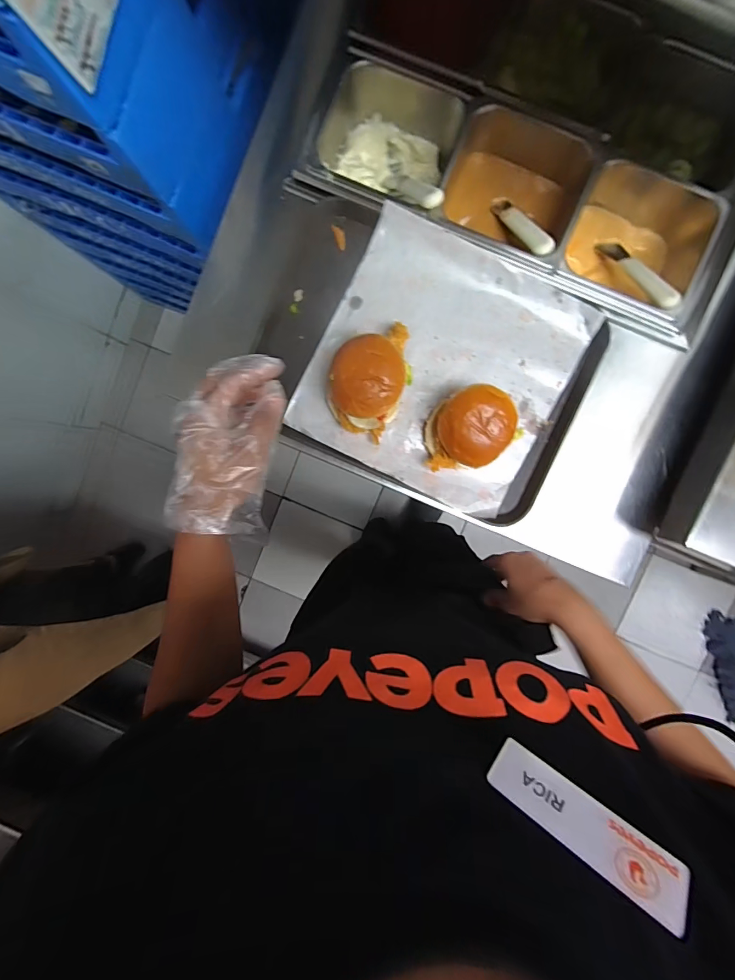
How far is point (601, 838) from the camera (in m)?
0.17
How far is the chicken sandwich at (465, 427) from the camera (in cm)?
49.6
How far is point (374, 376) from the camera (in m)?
0.45
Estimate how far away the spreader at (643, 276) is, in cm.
52.1
